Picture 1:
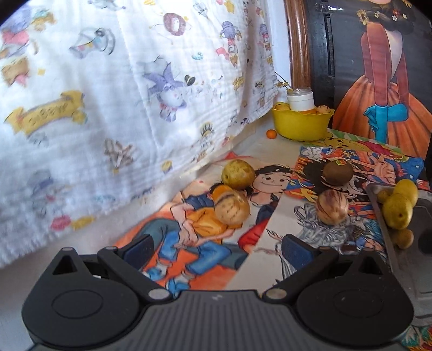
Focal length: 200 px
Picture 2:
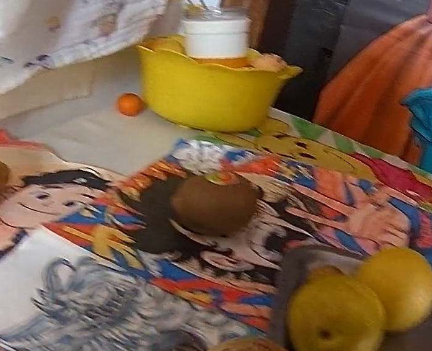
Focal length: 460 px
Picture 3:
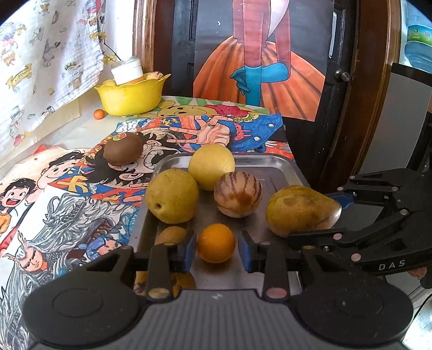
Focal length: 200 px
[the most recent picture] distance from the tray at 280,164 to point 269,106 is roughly 663 millimeters
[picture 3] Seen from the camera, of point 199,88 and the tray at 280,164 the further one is point 199,88.
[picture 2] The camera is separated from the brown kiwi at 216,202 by 339 millimeters.
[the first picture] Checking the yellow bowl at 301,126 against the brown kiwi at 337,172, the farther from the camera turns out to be the yellow bowl.
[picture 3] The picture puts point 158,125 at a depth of 405 millimeters.
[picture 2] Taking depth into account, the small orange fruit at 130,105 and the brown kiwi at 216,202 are 316 millimeters apart.
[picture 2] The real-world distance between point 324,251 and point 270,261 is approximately 44 millimeters.
